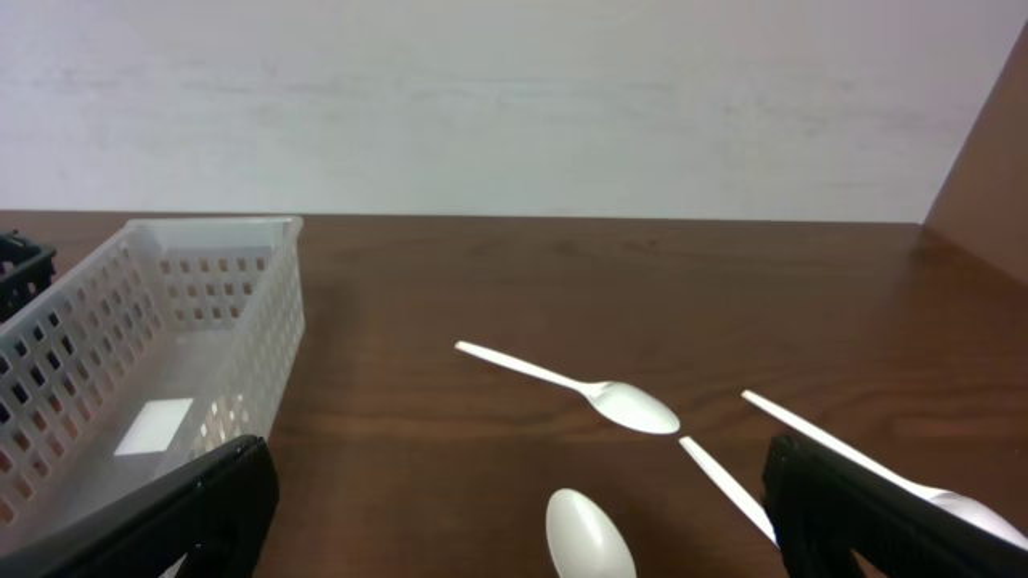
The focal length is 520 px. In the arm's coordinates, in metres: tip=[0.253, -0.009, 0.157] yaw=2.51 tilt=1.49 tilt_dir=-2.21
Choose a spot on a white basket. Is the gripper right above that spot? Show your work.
White basket: pixel (161, 354)
Where the gripper would land: below the image
Error right in the image ≈ -0.251 m
Error up in the image ≈ 0.236 m
Image right, in the arm's axes = (cos(yaw), sin(yaw)) = (cos(2.51), sin(2.51)) = (-0.807, 0.590)
Image up, in the arm's axes = (-sin(yaw), cos(yaw)) = (-0.590, -0.807)
Move = error right × image right + error up × image up = -0.251 × (-0.807, 0.590) + 0.236 × (-0.590, -0.807) = (0.063, -0.339) m
Target = tip + move = (0.253, -0.009) + (0.063, -0.339) = (0.316, -0.348) m
Distance to move = √(0.063² + (-0.339)²) = 0.345 m
Lined up (within 0.02 m)? 0.345 ≥ 0.02, so no
